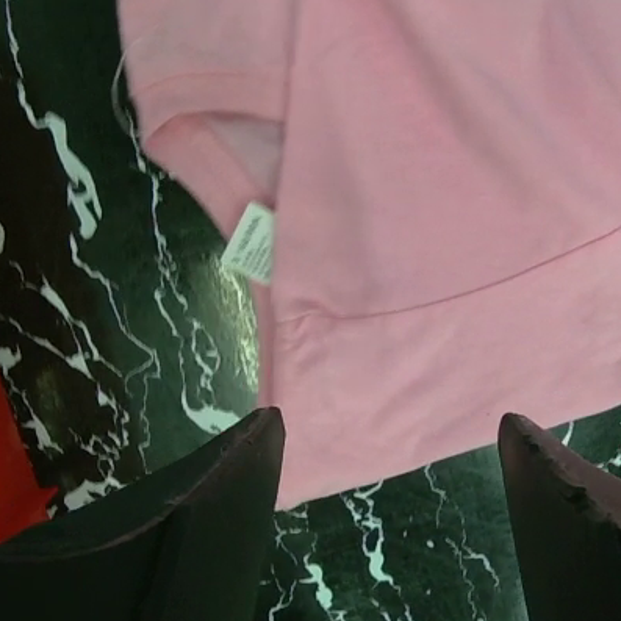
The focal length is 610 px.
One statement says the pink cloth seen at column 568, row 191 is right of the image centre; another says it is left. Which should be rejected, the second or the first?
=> The second
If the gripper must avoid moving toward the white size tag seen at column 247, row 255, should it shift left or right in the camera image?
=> Right
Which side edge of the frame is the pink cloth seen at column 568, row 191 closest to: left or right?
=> Right
